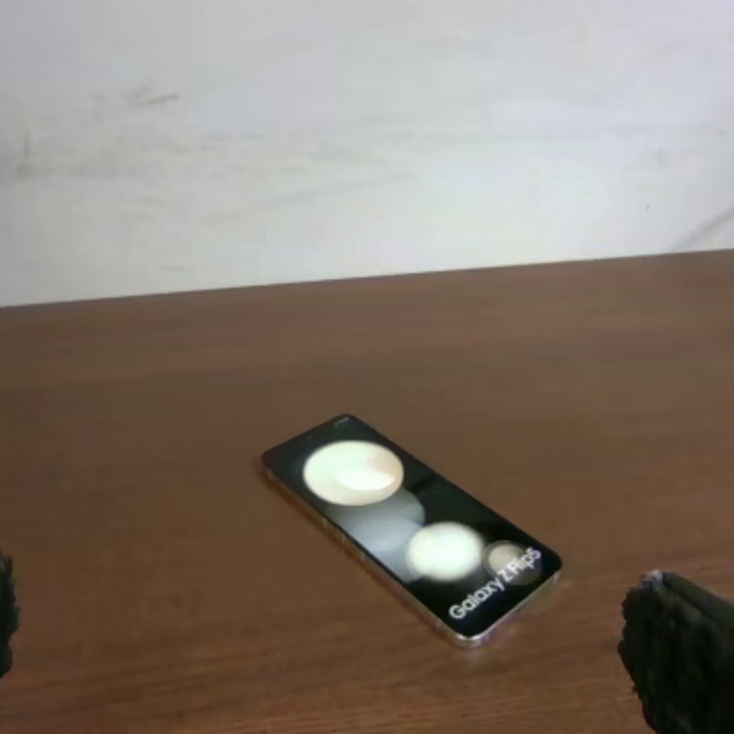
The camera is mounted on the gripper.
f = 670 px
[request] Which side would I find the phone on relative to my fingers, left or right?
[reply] Right.
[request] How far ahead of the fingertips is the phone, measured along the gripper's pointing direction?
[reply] Approx. 6.9 inches.
